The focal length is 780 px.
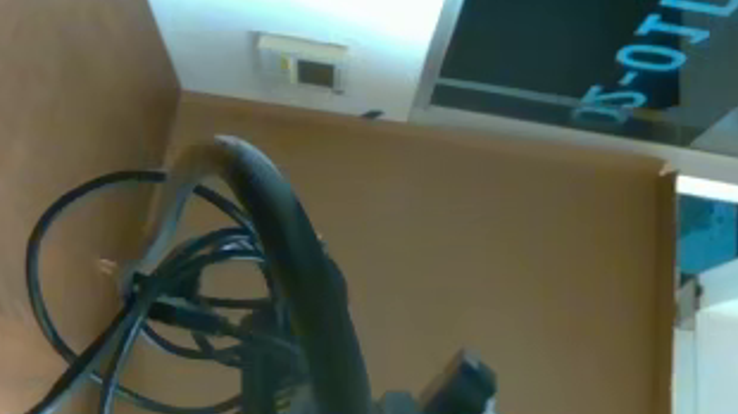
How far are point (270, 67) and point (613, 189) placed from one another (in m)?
0.557

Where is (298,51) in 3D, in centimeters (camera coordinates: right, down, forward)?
(-9.6, -21.3, 104.2)

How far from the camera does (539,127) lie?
1.233 m

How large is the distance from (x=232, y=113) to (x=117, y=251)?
30.9 centimetres

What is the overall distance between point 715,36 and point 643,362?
469mm

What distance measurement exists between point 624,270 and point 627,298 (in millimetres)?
43

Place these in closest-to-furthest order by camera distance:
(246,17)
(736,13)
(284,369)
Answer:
(284,369) → (736,13) → (246,17)

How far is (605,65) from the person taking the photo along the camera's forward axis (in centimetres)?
103.6

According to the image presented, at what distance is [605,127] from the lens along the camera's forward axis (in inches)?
47.81

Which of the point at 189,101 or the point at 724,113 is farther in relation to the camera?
the point at 189,101

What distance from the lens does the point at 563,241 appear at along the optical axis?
3.848 ft

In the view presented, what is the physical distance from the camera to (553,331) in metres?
1.130

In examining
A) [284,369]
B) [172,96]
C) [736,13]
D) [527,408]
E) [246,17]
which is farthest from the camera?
[172,96]

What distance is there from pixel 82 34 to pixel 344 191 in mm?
521

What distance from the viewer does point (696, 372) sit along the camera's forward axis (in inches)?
87.17

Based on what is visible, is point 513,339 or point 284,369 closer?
point 284,369

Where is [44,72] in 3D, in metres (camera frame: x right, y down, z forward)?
(-0.300, -0.124, 0.703)

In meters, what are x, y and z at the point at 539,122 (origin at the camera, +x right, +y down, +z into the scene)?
(0.270, -0.136, 1.223)

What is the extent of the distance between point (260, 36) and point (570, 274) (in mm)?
567

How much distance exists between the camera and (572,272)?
1158 mm

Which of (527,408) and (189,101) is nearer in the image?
(527,408)

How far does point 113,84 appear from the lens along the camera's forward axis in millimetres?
895

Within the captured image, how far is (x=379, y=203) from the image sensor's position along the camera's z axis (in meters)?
1.194
